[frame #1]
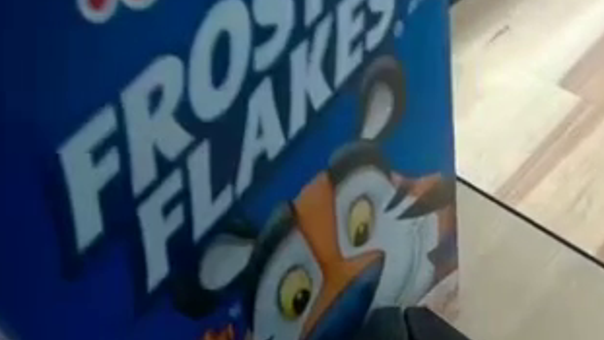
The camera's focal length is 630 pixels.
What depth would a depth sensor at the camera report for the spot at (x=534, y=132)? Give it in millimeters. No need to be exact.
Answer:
Roughly 251 millimeters
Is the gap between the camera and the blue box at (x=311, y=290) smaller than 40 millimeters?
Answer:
No
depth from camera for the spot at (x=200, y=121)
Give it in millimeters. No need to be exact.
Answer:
Roughly 65 millimeters
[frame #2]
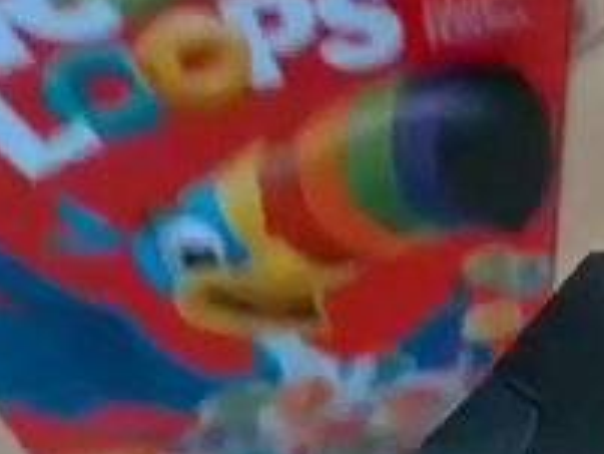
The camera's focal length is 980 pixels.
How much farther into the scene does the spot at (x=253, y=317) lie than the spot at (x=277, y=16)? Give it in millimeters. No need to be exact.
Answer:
Roughly 35 millimeters
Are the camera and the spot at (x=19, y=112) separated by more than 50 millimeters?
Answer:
Yes
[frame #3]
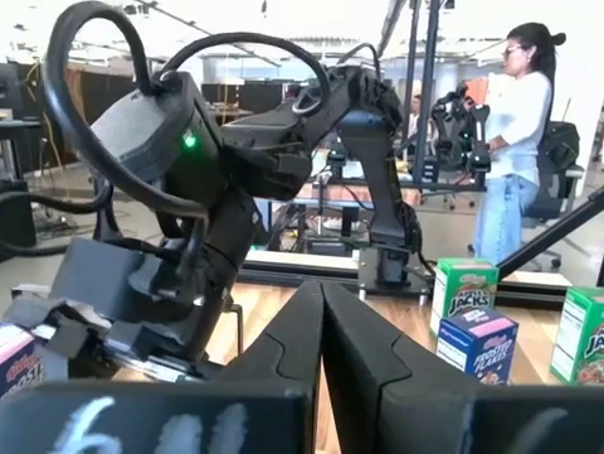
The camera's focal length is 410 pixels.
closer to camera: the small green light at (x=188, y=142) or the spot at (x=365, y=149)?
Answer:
The small green light at (x=188, y=142)
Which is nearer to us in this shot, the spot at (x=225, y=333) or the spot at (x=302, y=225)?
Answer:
The spot at (x=225, y=333)
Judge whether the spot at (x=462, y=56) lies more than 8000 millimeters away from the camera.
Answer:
No
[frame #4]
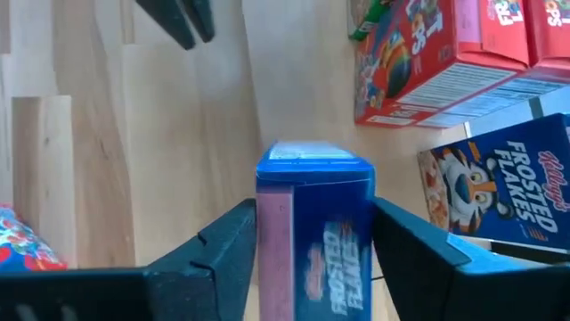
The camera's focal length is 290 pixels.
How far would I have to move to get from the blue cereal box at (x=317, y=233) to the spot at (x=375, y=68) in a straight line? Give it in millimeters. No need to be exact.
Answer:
Roughly 167 millimeters
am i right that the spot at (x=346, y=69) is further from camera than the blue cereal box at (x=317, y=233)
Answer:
Yes
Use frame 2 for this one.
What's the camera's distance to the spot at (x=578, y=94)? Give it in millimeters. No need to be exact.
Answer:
Roughly 210 millimeters
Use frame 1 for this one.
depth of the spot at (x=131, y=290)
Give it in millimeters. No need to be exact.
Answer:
Roughly 65 millimeters
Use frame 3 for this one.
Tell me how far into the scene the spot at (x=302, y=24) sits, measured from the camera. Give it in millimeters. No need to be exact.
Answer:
Roughly 4170 millimeters
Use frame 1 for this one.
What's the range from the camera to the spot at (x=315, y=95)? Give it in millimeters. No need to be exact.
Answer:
Roughly 77 millimeters
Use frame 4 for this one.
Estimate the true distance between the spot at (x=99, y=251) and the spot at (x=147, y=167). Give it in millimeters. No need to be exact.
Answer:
Roughly 79 millimeters
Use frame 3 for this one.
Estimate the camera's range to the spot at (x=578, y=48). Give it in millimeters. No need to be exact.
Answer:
Roughly 4130 millimeters
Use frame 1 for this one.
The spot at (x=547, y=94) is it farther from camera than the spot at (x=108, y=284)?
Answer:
Yes
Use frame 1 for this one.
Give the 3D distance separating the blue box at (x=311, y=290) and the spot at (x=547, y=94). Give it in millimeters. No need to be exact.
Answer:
Roughly 212 millimeters
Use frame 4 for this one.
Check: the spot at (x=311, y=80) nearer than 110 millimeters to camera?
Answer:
No
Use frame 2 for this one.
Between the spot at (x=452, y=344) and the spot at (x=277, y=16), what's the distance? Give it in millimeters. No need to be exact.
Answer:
Roughly 64 millimeters
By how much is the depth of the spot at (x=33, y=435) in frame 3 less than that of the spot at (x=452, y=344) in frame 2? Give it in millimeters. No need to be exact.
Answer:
105 millimeters
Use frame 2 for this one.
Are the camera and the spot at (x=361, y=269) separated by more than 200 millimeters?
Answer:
No
